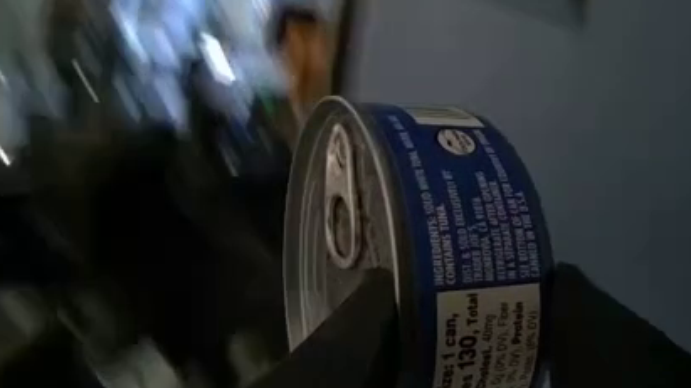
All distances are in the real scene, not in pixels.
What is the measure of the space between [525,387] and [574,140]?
0.18m

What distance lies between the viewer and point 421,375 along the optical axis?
91 millimetres

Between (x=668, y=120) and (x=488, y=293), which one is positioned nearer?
(x=488, y=293)

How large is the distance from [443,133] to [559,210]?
16.8 cm

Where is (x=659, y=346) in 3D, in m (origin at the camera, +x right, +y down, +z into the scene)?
(0.041, 0.020, 0.066)

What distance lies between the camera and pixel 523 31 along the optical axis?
0.30 metres

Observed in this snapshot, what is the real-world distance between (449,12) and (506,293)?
33.2cm

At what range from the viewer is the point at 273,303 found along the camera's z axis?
0.24 metres

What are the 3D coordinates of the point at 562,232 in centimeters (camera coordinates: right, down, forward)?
(10.2, 1.8, 24.6)

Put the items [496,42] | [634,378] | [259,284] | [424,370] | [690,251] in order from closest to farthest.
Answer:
[634,378] < [424,370] < [690,251] < [259,284] < [496,42]

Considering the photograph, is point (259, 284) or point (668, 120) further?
point (259, 284)

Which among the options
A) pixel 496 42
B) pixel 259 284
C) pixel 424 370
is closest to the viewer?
pixel 424 370

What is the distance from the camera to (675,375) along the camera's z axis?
5.9 centimetres

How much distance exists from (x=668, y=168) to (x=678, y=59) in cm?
4.3

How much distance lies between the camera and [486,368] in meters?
0.09

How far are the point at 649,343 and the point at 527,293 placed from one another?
2.5cm

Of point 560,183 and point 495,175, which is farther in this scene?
point 560,183

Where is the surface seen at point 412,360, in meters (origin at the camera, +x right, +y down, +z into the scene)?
(0.011, 0.028, 0.090)

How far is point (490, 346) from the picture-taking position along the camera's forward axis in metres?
0.09

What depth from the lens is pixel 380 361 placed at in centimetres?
7.2

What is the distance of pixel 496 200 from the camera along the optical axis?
0.10 meters

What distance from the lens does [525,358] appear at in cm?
9.4

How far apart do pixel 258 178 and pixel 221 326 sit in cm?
9.9
